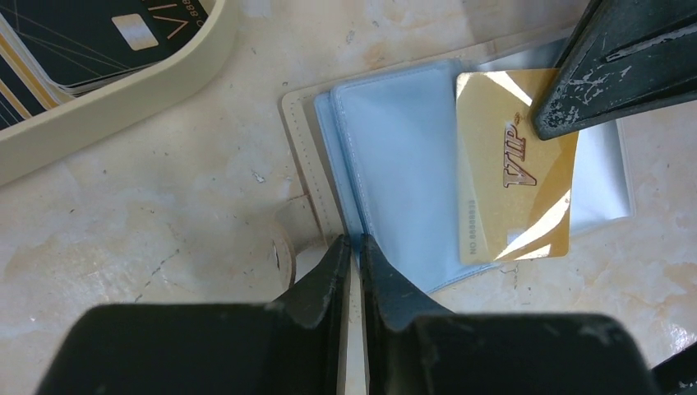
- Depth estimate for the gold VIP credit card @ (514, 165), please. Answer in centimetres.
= 15.9
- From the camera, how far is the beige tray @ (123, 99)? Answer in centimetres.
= 10.1
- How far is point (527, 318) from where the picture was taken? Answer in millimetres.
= 33
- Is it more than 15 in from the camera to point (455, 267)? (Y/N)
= N
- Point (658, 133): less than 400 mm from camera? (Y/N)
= Y
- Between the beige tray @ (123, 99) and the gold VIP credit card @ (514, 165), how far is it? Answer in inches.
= 5.9
